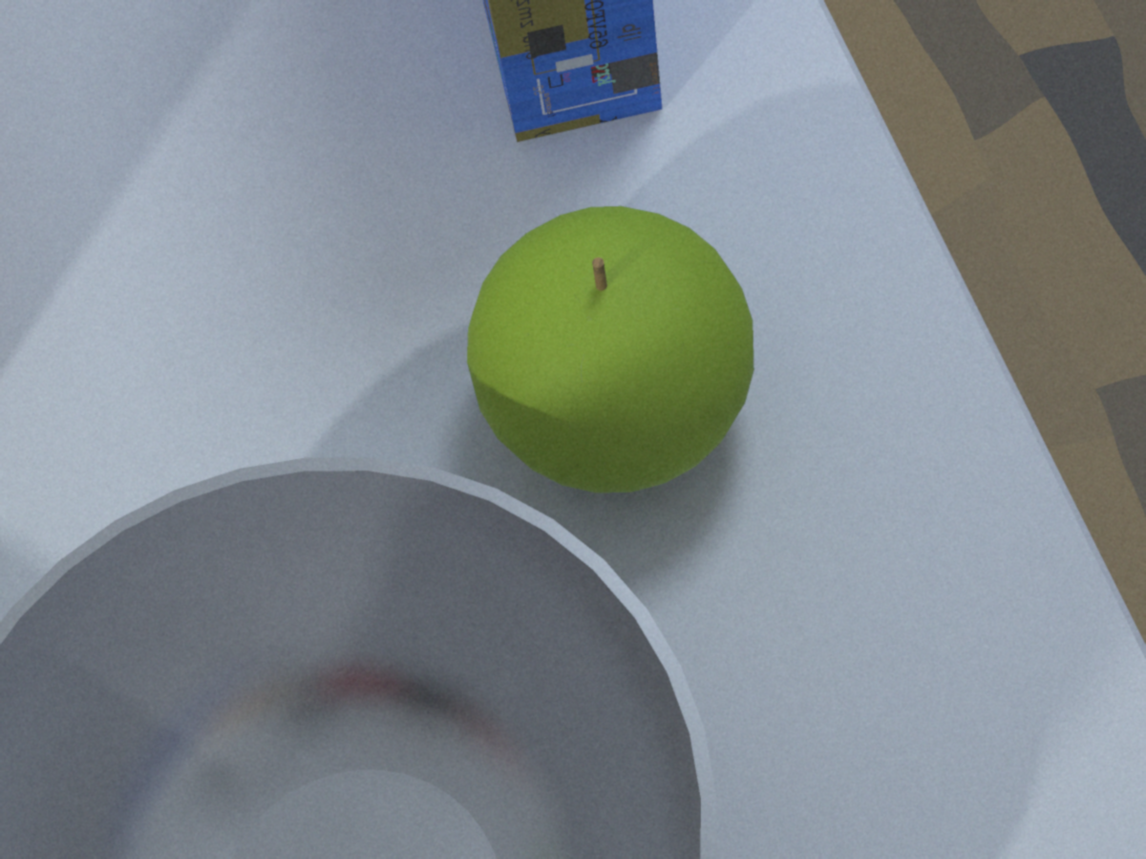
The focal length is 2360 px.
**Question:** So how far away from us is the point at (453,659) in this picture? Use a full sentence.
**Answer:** The camera is separated from the point at (453,659) by 51.8 cm.

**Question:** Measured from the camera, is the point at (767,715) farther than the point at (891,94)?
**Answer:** nope

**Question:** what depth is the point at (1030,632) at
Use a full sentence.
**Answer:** Relative to the camera, the point at (1030,632) sits at a depth of 52.9 cm.

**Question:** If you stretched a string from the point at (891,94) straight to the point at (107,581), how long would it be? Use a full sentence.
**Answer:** Measured in 3D, the distance from the point at (891,94) to the point at (107,581) is 99.9 cm.

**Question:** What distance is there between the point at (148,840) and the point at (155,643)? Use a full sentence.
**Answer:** The point at (148,840) and the point at (155,643) sit about 4.4 cm from each other.

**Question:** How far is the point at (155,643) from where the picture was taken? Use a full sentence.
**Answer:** The point at (155,643) sits 50.8 cm from the camera.

